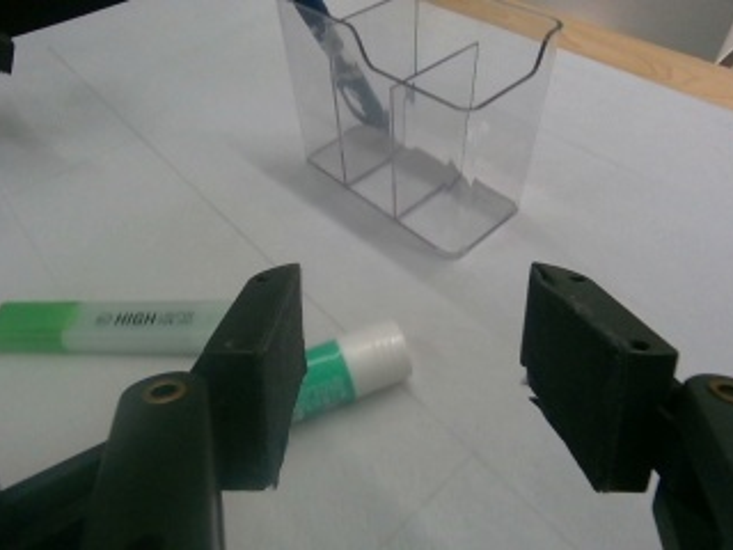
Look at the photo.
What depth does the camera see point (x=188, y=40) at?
The camera is 17.4 in from point (x=188, y=40).

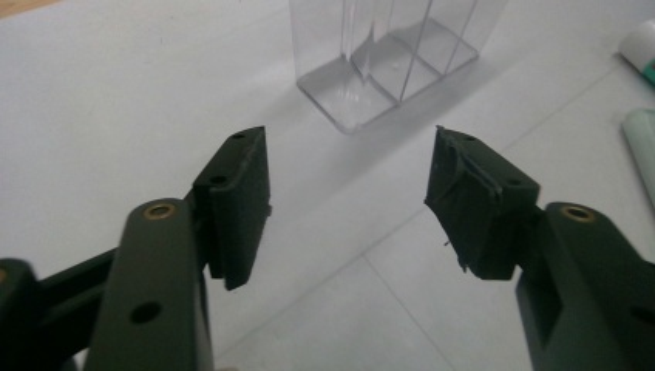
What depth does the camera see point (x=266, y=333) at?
The camera is 5.8 in from point (x=266, y=333).

